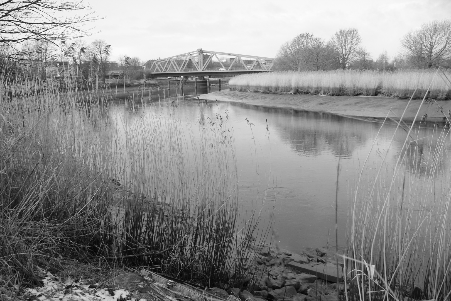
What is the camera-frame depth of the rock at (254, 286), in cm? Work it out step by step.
Edge pixels: (247, 286), (260, 286)
Real size across the view ≈ 10.9 cm
Apparent size = 260 − 247 = 13 px
Focal length ≈ 320 px
Distance = focal length × real size / apparent size = 320 × 10.9 / 13 = 268.3 cm
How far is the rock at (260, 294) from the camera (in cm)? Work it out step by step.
Edge pixels: (253, 292), (268, 295)
Real size across the view ≈ 12.1 cm
Apparent size = √((268 − 253)² + (295 − 292)²) = 15 px
Distance = focal length × real size / apparent size = 320 × 12.1 / 15 = 258.1 cm
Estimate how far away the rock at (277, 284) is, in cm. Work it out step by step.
Edge pixels: (268, 282), (285, 283)
Real size across the view ≈ 15.1 cm
Apparent size = √((285 − 268)² + (283 − 282)²) = 17 px
Distance = focal length × real size / apparent size = 320 × 15.1 / 17 = 284.2 cm
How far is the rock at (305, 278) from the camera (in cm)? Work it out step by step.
Edge pixels: (295, 277), (316, 278)
Real size across the view ≈ 19.9 cm
Apparent size = √((316 − 295)² + (278 − 277)²) = 21 px
Distance = focal length × real size / apparent size = 320 × 19.9 / 21 = 303.2 cm
